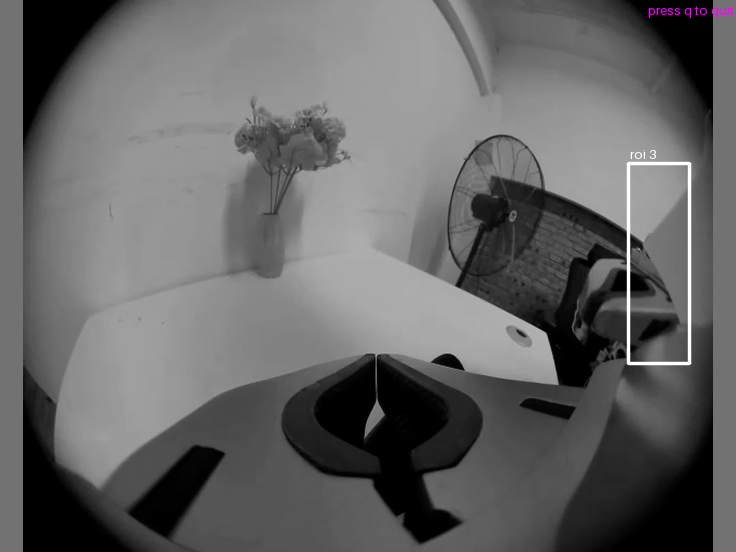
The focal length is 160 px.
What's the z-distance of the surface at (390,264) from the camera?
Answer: About 47.8 centimeters
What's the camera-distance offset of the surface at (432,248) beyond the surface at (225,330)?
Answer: About 88.4 centimeters
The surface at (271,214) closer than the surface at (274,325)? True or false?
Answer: False
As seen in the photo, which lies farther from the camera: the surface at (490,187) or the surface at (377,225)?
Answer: The surface at (490,187)
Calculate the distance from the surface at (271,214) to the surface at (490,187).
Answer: About 96.8 centimeters
